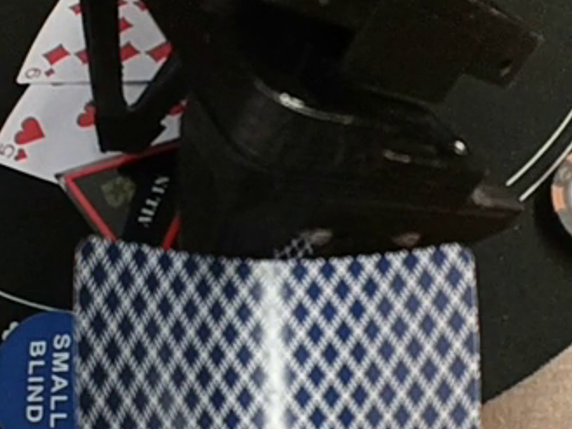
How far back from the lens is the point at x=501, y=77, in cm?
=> about 10.3 cm
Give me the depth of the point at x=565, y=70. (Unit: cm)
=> about 19.7 cm
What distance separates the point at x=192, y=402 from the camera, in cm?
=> about 6.5 cm
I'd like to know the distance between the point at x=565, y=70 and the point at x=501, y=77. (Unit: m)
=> about 0.117 m
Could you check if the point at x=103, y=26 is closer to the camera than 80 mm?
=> no
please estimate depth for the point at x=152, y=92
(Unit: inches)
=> about 7.3 in
